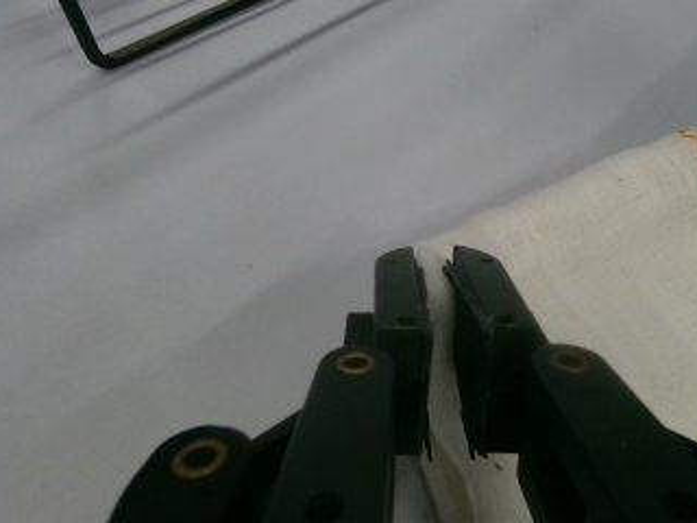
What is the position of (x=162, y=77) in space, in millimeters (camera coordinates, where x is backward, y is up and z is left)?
(-151, 57, 58)

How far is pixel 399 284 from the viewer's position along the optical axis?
8.7 centimetres

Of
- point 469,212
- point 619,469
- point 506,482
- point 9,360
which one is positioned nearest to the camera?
point 619,469

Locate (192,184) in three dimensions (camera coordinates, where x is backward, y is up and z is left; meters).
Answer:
(-0.134, 0.021, 0.043)

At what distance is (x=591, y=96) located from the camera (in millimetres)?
172

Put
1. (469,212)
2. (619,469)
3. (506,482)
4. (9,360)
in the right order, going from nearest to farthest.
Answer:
1. (619,469)
2. (506,482)
3. (9,360)
4. (469,212)

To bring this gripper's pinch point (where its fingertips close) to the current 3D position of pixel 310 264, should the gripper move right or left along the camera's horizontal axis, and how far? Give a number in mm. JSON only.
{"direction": "left", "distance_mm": 28}

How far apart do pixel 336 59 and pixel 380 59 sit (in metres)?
0.02

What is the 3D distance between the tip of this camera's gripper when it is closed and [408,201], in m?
0.04

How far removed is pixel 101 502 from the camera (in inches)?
3.83

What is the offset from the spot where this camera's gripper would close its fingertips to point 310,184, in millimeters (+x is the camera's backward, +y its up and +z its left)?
(-26, 30, 29)

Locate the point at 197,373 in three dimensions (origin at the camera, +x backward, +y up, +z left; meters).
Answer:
(-0.110, -0.026, 0.034)

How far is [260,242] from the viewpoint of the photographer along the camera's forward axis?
0.419 feet

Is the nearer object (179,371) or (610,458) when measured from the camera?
(610,458)

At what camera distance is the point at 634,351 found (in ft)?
0.32

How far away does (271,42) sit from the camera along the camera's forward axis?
0.539ft

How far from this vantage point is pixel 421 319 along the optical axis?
77 millimetres

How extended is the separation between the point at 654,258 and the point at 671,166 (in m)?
0.03

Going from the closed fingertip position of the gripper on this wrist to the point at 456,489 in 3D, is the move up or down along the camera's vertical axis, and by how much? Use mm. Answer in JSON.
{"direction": "down", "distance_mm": 33}

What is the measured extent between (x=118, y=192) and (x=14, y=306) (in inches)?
1.43

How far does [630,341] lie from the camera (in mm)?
98

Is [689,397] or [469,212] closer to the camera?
[689,397]

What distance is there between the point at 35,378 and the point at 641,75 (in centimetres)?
22.4

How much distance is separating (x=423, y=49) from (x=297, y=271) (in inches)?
4.02

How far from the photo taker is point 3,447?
100mm

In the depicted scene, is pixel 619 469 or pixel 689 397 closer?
pixel 619 469
